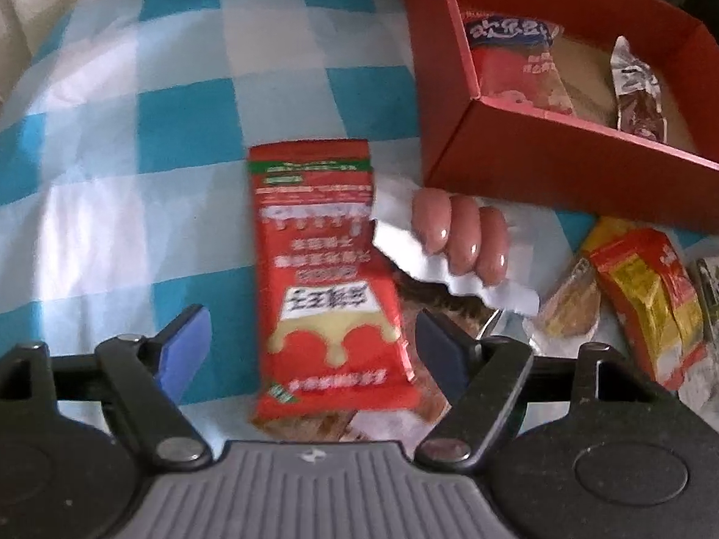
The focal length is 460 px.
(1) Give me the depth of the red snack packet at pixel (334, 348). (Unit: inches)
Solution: About 6.6 in
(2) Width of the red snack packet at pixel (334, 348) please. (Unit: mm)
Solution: About 56 mm
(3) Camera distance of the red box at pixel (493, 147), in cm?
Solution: About 19.1 cm
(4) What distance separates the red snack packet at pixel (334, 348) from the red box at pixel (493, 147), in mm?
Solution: About 111 mm
